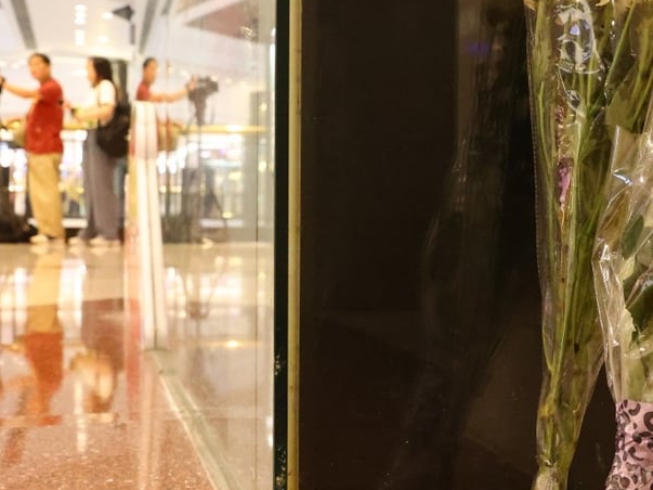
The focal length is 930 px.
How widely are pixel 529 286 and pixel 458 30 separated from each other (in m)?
0.30

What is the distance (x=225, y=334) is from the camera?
4.67 feet

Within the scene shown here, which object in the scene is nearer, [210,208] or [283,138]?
[283,138]

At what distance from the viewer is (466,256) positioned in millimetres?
1052

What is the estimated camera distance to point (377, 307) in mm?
1040

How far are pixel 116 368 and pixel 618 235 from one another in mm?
1674

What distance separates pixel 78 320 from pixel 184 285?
49.3 inches

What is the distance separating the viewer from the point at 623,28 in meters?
0.86

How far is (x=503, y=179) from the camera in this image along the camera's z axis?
3.43ft

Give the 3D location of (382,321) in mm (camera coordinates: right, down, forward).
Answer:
(63, 85, 1042)

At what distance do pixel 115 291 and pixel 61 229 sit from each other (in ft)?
14.7

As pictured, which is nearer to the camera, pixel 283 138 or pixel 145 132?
pixel 283 138

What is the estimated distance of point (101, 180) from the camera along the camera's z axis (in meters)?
7.48

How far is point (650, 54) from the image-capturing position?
2.85 feet

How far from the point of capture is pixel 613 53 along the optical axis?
2.86 feet

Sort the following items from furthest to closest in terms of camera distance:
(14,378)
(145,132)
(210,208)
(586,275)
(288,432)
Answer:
1. (145,132)
2. (14,378)
3. (210,208)
4. (288,432)
5. (586,275)

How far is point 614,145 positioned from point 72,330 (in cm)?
232

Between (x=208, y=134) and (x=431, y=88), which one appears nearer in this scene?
(x=431, y=88)

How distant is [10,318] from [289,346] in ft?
7.68

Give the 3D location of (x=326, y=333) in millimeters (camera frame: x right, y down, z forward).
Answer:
(0, 97, 1036)

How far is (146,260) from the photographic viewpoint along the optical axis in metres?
2.51

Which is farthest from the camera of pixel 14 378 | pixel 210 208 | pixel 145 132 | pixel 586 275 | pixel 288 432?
pixel 145 132

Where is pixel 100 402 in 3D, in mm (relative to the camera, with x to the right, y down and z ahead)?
(-463, 322, 1917)
